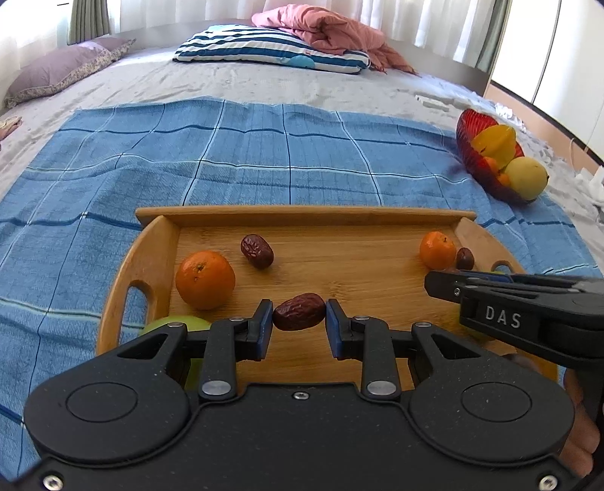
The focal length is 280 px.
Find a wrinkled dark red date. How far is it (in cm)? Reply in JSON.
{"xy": [301, 312], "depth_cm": 15.0}
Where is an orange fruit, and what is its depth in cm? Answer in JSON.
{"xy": [204, 282], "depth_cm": 17.5}
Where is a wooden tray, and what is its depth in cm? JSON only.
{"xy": [351, 254], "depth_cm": 25.1}
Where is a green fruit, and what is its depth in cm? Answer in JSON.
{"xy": [527, 174], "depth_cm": 36.2}
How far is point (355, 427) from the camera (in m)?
0.05
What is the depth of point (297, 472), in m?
0.04
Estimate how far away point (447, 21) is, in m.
1.11
